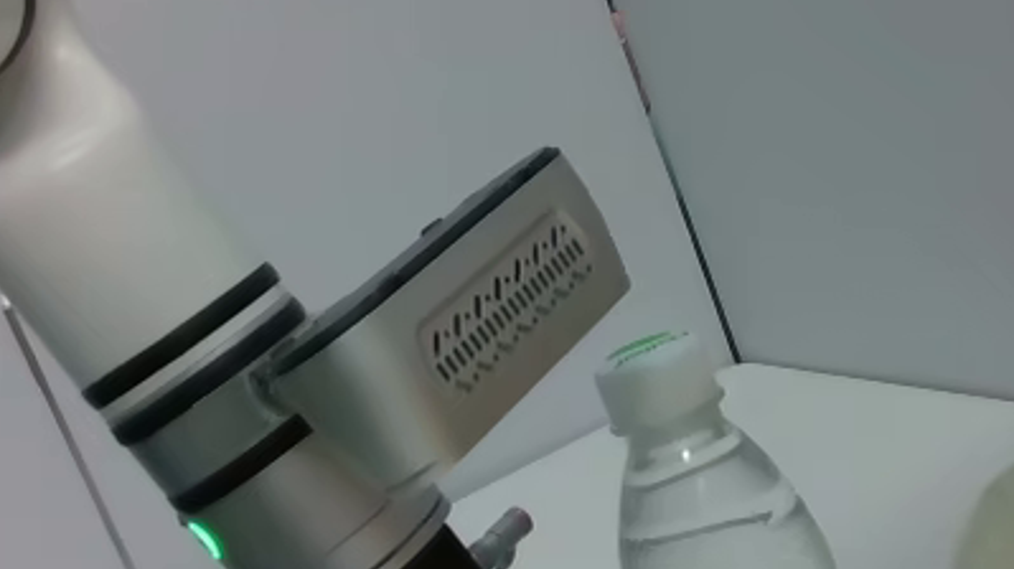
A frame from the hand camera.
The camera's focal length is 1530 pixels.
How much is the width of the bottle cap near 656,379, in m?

Around 0.031 m.

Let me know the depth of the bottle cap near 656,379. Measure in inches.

Around 16.3 in.

